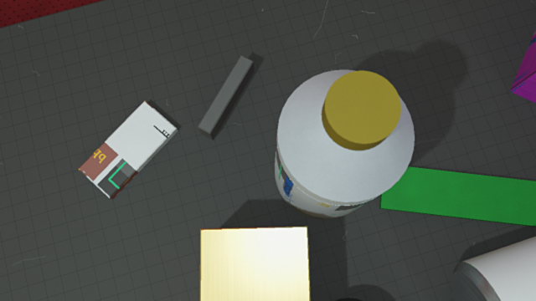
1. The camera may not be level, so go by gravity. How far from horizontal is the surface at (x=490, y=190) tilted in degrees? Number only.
0
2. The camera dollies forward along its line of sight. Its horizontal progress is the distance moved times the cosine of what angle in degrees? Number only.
78
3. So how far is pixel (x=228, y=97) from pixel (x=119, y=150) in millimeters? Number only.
80
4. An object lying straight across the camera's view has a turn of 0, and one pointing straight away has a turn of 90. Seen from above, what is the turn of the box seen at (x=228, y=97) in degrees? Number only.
61
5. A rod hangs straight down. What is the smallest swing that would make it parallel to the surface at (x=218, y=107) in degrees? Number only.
89
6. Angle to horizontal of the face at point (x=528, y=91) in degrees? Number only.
90
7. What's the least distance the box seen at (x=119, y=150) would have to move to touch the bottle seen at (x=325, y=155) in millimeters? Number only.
69
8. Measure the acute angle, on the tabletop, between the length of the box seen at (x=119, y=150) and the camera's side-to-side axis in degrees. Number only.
49
